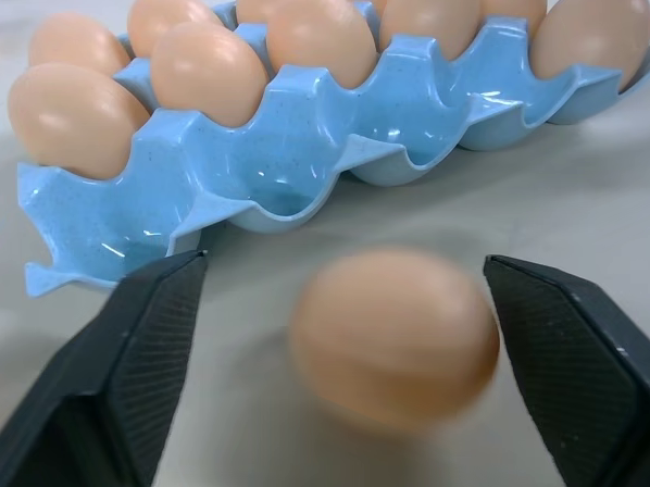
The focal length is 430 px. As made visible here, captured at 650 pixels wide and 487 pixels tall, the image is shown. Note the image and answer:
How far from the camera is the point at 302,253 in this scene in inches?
6.05

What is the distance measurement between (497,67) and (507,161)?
37mm

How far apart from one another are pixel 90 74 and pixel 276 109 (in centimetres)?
6.8

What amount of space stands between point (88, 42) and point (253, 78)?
0.241 ft

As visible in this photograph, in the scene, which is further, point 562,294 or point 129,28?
point 129,28

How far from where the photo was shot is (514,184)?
0.166m

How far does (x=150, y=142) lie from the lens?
0.441 ft

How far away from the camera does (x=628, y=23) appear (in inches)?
5.94

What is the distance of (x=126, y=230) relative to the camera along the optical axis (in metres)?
0.145

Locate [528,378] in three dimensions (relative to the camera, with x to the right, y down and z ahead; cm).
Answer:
(3.9, 2.6, 8.1)

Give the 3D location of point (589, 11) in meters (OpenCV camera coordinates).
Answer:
(0.095, -0.084, 0.154)

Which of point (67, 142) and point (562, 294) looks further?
point (67, 142)

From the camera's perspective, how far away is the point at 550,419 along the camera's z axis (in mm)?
76

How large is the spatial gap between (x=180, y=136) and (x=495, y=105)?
0.104 meters

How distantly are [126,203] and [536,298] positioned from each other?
0.413 ft

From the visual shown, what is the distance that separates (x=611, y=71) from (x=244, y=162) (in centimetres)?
13.7

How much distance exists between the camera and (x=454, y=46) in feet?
0.551

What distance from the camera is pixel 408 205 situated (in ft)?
0.536

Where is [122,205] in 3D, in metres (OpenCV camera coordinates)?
(-0.068, -0.013, 0.143)

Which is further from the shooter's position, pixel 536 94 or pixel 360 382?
pixel 536 94

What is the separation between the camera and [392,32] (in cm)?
17.0
